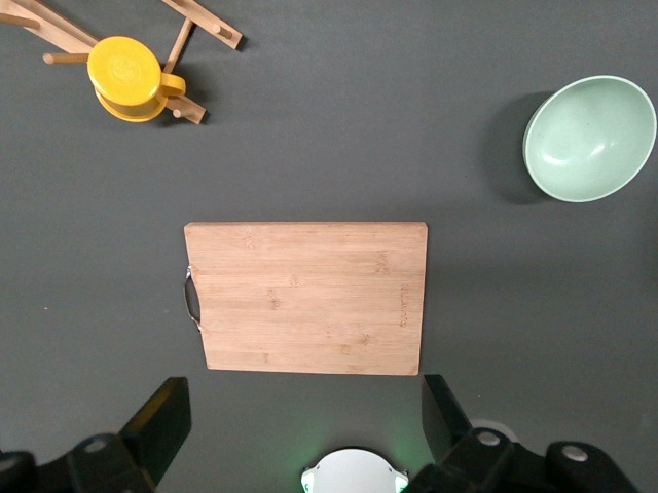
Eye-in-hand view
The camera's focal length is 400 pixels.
Taking depth into account, the surface at [401, 465] and the surface at [207, 121] are 63.1 cm apart.
The 3D distance between the surface at [146, 44] and the surface at [89, 320] comes to 42.3 cm.
Of the surface at [89, 320] and the surface at [146, 44], the more distant from the viewpoint is the surface at [89, 320].
